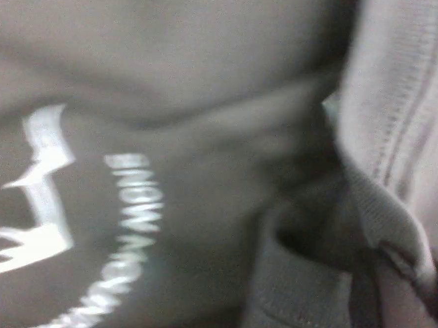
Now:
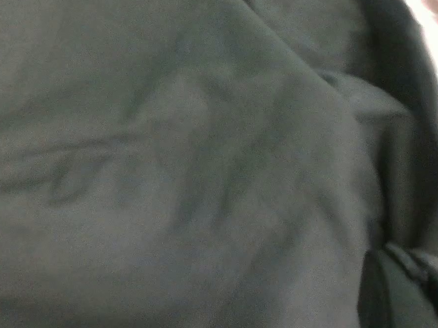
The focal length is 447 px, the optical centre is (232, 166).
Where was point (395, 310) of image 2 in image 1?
on the gripper
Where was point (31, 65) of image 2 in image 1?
out of view
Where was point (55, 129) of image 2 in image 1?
out of view
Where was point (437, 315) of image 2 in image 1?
on the gripper
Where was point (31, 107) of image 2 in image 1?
out of view
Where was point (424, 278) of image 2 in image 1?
on the gripper
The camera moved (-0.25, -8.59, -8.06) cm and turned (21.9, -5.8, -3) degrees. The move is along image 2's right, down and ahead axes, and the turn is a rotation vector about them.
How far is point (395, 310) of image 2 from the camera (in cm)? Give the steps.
In image 1: it moves with the camera, so can't triangulate
Depth by eye ≈ 8.3 cm
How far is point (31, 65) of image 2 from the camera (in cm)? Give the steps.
In image 1: out of view, so can't triangulate
Depth by eye ≈ 27.8 cm
